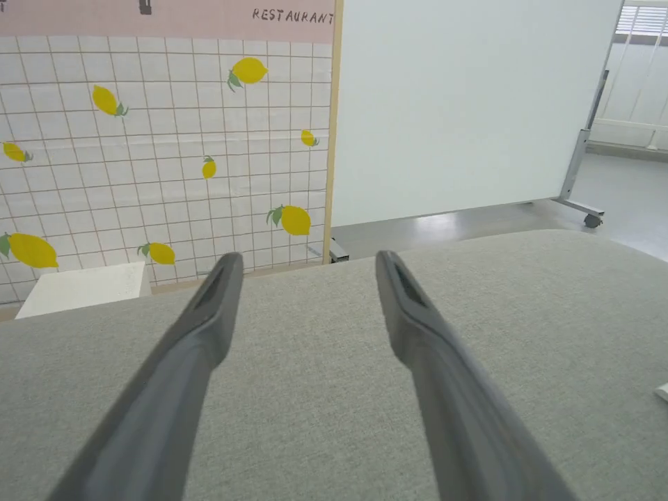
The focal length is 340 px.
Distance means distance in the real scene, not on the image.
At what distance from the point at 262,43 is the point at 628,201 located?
1925mm

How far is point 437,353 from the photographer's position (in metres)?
0.084

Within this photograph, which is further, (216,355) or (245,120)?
(245,120)

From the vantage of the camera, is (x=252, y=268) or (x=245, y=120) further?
(x=252, y=268)

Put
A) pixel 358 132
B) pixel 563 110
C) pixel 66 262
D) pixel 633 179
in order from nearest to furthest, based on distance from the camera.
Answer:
pixel 66 262, pixel 358 132, pixel 563 110, pixel 633 179

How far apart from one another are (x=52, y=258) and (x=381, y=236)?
38.45 inches

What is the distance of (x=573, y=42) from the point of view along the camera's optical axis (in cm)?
120.3

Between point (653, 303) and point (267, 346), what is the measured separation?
1.290ft

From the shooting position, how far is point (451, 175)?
1.256 meters

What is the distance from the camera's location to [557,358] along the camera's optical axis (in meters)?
0.282

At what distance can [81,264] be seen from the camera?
70.5 centimetres

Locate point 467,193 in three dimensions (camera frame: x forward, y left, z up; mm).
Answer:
(1329, -495, 215)

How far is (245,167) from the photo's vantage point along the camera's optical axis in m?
0.760

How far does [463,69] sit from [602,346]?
102.0 centimetres

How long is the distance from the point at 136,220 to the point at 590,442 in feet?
2.611

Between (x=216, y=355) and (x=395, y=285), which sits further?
(x=395, y=285)

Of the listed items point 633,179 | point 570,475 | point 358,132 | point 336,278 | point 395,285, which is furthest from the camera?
point 633,179

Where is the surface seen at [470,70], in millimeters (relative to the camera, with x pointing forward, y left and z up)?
(1088, -423, 565)

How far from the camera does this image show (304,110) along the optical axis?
0.758 metres

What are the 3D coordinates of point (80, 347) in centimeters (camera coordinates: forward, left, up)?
(25.3, 20.4, -7.9)

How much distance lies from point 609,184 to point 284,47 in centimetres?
206.5

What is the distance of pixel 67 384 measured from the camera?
218mm

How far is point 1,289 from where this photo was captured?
0.659m
